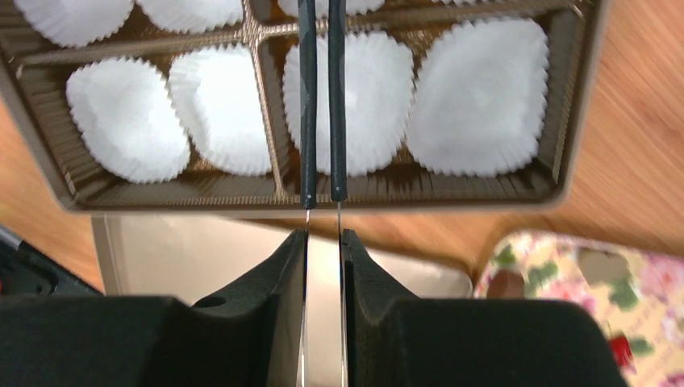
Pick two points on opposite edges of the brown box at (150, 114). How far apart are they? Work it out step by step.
Real size ≈ 11.9 cm
Edges: (150, 22), (150, 210)
Apparent size = 210 - 22 = 188 px
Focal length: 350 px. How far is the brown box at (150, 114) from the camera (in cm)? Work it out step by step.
Depth = focal length · real size / apparent size = 350 · 11.9 / 188 = 22.2 cm
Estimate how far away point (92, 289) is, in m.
0.359
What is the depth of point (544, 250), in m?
0.253
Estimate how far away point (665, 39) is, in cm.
19.0
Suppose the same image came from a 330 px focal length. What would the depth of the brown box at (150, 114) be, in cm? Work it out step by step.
Depth = focal length · real size / apparent size = 330 · 11.9 / 188 = 20.9 cm
